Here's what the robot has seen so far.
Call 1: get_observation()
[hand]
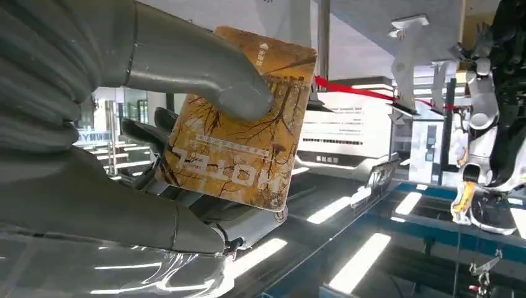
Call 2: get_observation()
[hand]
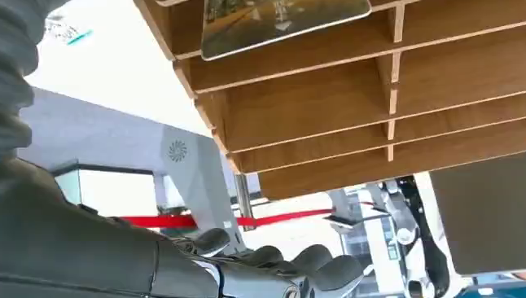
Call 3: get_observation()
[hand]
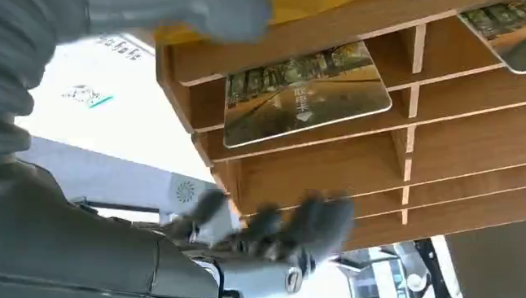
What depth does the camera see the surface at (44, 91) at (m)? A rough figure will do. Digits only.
0.2
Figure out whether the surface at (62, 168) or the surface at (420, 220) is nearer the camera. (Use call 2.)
surface at (420, 220)
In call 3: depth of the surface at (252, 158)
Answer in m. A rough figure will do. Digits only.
0.2
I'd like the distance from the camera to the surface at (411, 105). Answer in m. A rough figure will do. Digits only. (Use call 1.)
2.9
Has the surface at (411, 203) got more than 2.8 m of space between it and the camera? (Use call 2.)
no
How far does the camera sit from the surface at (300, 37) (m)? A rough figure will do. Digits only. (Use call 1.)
1.2
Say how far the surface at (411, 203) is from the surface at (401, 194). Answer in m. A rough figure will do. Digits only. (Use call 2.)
0.1
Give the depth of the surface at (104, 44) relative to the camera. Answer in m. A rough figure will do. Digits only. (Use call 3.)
0.2
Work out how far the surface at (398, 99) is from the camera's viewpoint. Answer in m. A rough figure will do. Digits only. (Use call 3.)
0.2
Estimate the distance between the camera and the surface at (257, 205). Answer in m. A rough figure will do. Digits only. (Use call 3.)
0.2
